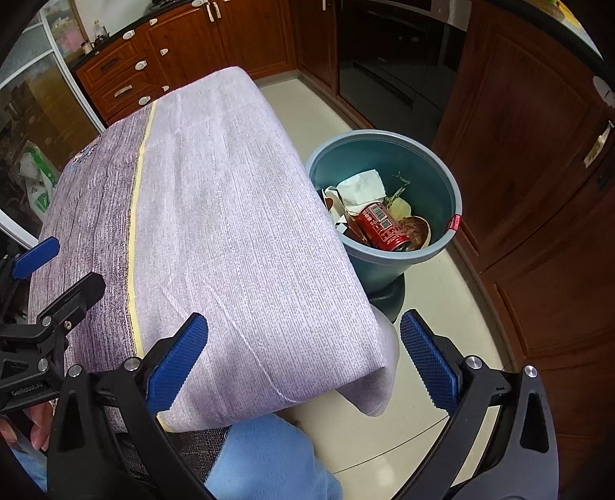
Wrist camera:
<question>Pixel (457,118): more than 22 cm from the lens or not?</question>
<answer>yes</answer>
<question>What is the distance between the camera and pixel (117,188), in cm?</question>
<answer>28.2 cm</answer>
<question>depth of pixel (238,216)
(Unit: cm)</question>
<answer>22.8 cm</answer>
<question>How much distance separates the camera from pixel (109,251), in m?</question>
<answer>0.230 m</answer>
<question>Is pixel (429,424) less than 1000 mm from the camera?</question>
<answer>yes</answer>
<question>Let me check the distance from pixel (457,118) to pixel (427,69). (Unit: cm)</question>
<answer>15.7 cm</answer>
